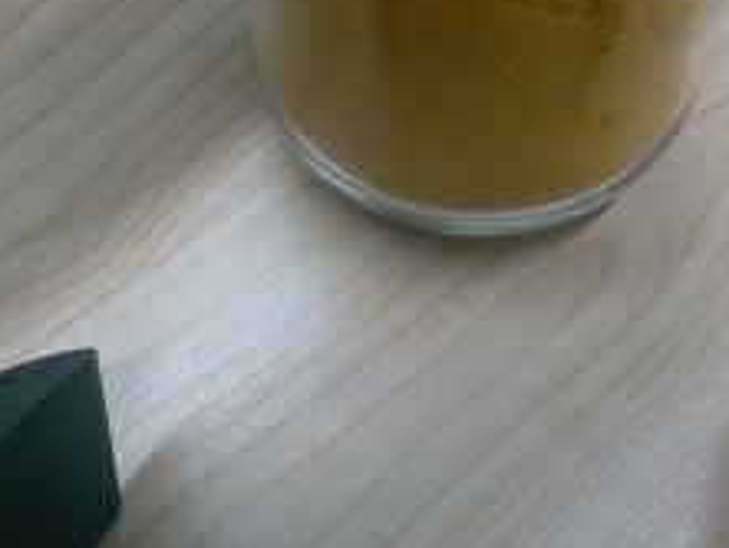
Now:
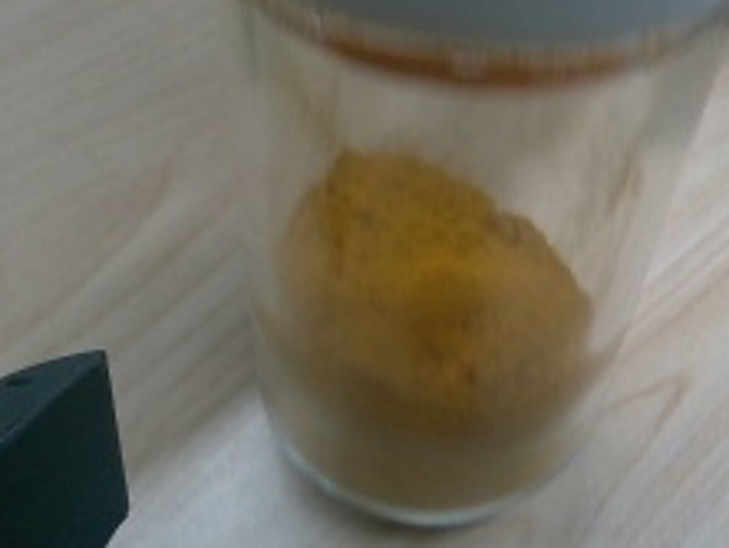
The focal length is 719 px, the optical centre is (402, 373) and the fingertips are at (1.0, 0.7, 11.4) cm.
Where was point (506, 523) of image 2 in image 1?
[584, 245]
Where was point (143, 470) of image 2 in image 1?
[120, 216]
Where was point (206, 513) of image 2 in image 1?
[207, 256]
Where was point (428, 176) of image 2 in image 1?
out of view
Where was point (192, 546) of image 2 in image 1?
[192, 295]
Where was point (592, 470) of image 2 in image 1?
[683, 185]
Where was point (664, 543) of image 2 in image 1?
out of view
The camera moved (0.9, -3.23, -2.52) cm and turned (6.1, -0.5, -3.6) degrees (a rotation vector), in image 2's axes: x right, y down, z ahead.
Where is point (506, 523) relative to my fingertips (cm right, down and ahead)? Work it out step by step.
Match in image 1: (584, 245)
Lens distortion: small
Corrected for the turn = (584, 245) rotated by (-6.1, 0.5, 3.6) degrees = (594, 334)
Parallax in y = 334 - 523 = -189 px
Pixels from centre = 334 - 373 = -39 px
Depth = (focal length * move down - pixels from centre * move ahead) / parallax = (719 * (-3.23) - (-39) * (-2.52)) / (-189) = (-2322.37 - 98.28) / (-189) = -2420.65 / (-189) = 12.8 cm
Right of the camera = (x - centre x) * depth / focal length = (506 - 402) * 12.8 / 719 = 1.9 cm
Down from the camera = (y - centre y) * depth / focal length = (523 - 373) * 12.8 / 719 = 2.7 cm
From the fingertips = (right, down, depth) - fingertips = (1.9, 2.7, 12.8) - (1.0, 0.7, 11.4) = (0.9, 2.0, 1.4) cm
If I closed now, would that point be between the fingertips? no
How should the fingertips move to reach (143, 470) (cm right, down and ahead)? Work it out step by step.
Match in image 1: (120, 216)
Lens distortion: small
Corrected for the turn = (120, 216) rotated by (-6.1, 0.5, 3.6) degrees = (140, 278)
Parallax in y = 278 - 470 = -192 px
Pixels from centre = 278 - 373 = -95 px
Depth = (focal length * move down - pixels from centre * move ahead) / parallax = (719 * (-3.23) - (-95) * (-2.52)) / (-192) = (-2322.37 - 239.4) / (-192) = -2561.77 / (-192) = 13.3 cm
Right of the camera = (x - centre x) * depth / focal length = (143 - 402) * 13.3 / 719 = -4.8 cm
Down from the camera = (y - centre y) * depth / focal length = (470 - 373) * 13.3 / 719 = 1.8 cm
From the fingertips = (right, down, depth) - fingertips = (-4.8, 1.8, 13.3) - (1.0, 0.7, 11.4) = (-5.8, 1.1, 1.9) cm
If I closed now, would that point be between the fingertips? no
